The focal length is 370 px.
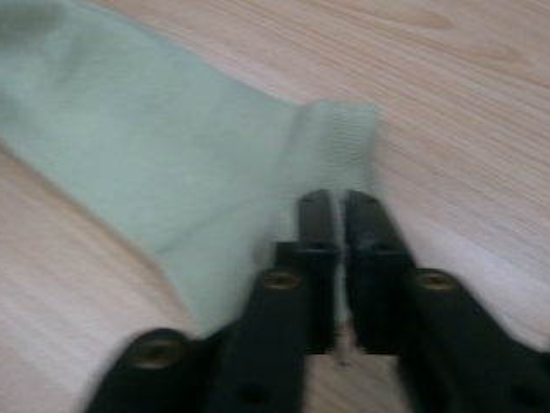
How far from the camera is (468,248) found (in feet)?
0.46

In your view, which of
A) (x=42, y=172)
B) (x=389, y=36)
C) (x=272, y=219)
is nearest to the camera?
(x=272, y=219)

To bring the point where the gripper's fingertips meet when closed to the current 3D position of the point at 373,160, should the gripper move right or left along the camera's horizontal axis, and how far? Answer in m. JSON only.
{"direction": "right", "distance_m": 0.025}

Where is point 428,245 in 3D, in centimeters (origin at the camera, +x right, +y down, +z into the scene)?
(5.9, 1.5, 14.0)

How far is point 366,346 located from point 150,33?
16.4cm

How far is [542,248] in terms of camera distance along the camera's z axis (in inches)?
5.41

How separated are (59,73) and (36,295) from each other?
3.46 inches

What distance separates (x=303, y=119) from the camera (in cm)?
15.0

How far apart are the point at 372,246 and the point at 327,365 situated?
63 millimetres

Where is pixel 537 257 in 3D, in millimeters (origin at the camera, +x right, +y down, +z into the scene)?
(101, 19, 136)

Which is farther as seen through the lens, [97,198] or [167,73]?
[167,73]

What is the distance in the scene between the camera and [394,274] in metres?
0.07

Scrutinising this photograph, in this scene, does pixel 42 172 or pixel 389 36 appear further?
pixel 389 36

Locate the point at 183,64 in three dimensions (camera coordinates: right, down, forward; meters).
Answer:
(-0.040, -0.062, 0.166)

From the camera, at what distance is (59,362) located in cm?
13.2

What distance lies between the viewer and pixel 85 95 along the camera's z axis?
155 mm

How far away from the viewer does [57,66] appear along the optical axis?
15.7 cm

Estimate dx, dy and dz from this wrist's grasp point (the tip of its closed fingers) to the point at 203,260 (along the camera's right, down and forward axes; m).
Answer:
(-0.039, 0.011, 0.012)

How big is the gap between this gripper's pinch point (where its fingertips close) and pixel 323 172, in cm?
3.0

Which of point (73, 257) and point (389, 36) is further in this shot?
point (389, 36)

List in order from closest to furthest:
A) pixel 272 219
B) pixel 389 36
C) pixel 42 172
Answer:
pixel 272 219, pixel 42 172, pixel 389 36

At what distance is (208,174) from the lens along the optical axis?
142 mm

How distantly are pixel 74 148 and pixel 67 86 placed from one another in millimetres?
27

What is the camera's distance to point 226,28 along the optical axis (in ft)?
0.59

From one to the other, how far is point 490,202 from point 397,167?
0.129 ft

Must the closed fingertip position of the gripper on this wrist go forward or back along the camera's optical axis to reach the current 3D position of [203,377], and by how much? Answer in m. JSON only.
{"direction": "back", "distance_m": 0.052}
